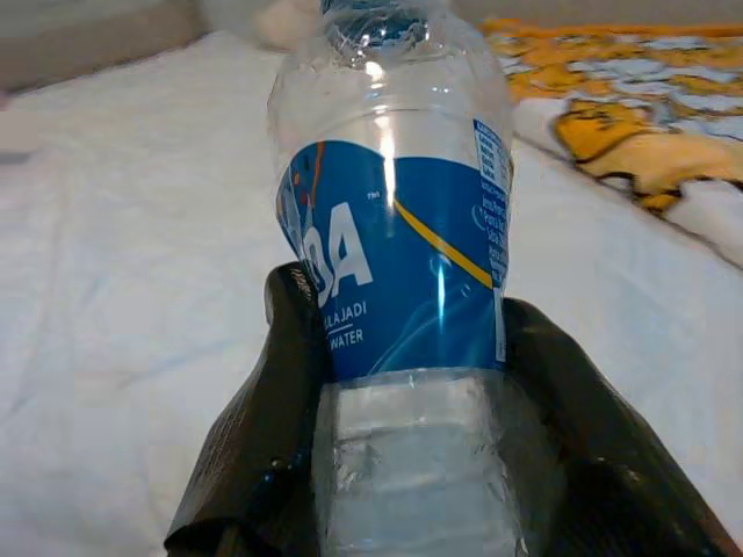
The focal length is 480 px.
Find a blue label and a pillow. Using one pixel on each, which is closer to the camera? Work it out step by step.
Blue label: at (398, 240), depth ≈ 7.5 cm
Pillow: at (63, 40), depth ≈ 90.0 cm
Compare the depths: 7.5 < 90.0
Closer to the camera: blue label
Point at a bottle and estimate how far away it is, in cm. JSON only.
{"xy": [390, 109], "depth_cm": 8.6}
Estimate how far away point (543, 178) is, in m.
0.474
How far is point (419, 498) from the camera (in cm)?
6.8
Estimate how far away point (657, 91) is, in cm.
68.1
